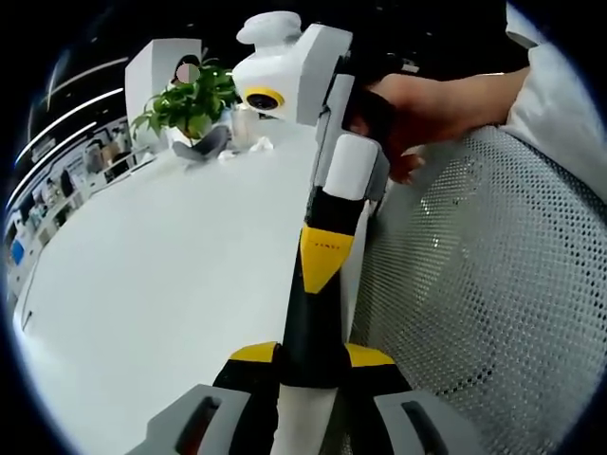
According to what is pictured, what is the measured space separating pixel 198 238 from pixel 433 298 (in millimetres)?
250

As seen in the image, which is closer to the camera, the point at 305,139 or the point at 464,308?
the point at 464,308

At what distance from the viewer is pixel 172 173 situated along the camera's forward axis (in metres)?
0.423

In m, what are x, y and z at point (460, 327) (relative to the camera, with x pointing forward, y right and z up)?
(0.085, 0.085, -0.049)

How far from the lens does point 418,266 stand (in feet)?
0.464

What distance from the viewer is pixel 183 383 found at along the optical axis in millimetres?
96

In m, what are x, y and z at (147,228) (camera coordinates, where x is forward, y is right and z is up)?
(0.238, -0.264, 0.022)

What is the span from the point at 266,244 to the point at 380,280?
0.403 ft

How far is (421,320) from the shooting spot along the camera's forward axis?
0.116 meters

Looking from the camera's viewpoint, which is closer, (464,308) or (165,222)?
(464,308)

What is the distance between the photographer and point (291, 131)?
709mm

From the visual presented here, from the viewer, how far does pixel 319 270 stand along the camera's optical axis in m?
0.119

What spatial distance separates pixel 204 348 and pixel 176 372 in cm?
3.3

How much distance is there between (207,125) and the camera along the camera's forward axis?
0.461 m

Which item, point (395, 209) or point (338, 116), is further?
point (395, 209)

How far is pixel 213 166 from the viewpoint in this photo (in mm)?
423

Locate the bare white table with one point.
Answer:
(142, 284)

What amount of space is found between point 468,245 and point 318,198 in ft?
0.331
